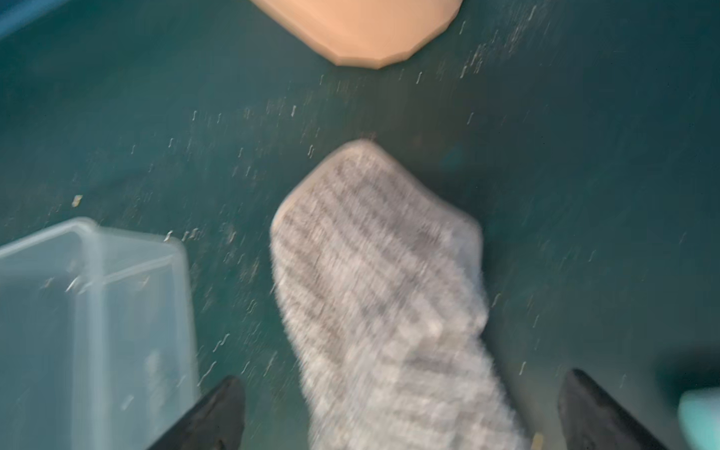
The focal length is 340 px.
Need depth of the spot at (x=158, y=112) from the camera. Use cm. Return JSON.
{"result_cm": 33.6}

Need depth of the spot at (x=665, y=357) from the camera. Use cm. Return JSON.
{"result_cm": 17.4}

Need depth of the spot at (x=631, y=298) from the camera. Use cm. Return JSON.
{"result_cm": 18.3}

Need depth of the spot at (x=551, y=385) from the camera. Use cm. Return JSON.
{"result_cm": 19.3}

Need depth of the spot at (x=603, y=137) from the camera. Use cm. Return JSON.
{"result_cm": 19.7}

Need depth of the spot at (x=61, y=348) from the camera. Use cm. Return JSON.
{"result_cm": 33.8}

